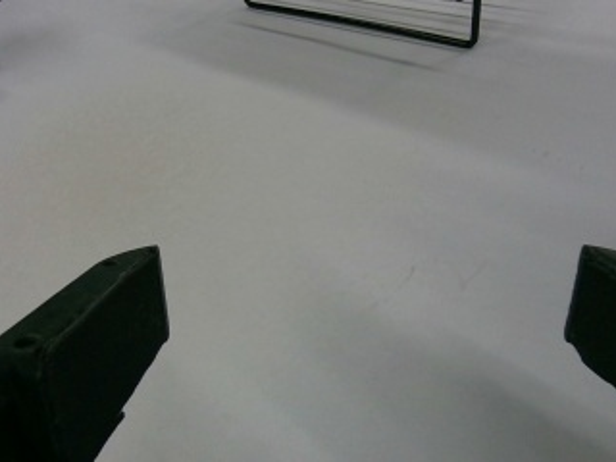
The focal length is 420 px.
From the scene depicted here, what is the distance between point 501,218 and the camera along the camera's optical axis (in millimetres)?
159

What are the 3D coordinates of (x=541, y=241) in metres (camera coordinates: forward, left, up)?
(0.149, -0.086, -0.004)

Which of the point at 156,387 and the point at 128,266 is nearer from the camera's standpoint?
the point at 128,266

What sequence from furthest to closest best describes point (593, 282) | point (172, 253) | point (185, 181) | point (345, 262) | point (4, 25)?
point (4, 25) > point (185, 181) > point (172, 253) > point (345, 262) > point (593, 282)

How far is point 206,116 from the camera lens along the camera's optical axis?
0.830 ft

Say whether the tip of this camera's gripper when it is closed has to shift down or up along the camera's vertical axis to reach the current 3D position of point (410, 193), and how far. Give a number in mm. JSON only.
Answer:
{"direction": "up", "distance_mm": 23}

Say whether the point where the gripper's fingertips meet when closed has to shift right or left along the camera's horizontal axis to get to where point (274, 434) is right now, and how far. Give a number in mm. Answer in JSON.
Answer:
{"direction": "left", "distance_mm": 24}

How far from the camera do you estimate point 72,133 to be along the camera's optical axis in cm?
27.6

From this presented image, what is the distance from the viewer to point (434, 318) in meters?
0.140

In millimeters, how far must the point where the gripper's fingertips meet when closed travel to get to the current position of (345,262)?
52

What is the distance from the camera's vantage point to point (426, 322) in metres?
0.140

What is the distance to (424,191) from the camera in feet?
0.580

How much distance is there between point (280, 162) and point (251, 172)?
15 mm

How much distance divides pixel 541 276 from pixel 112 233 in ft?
0.613

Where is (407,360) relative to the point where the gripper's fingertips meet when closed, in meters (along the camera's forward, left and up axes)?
(0.022, -0.018, -0.036)

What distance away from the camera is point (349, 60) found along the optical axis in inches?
10.12

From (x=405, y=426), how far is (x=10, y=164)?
0.914ft

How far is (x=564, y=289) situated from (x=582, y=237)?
24 millimetres

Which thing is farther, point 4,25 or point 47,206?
point 4,25

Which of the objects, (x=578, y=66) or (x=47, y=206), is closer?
(x=578, y=66)

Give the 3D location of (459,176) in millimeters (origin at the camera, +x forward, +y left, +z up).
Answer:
(178, -65, 24)

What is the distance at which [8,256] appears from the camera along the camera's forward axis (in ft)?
0.696

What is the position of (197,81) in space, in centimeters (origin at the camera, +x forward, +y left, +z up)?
(28.2, 7.4, 10.0)

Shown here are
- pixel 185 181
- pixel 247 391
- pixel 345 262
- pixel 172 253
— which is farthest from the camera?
pixel 185 181

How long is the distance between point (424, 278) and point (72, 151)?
22.7 cm

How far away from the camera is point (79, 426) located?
0.064 m

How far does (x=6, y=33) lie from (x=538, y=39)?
489 millimetres
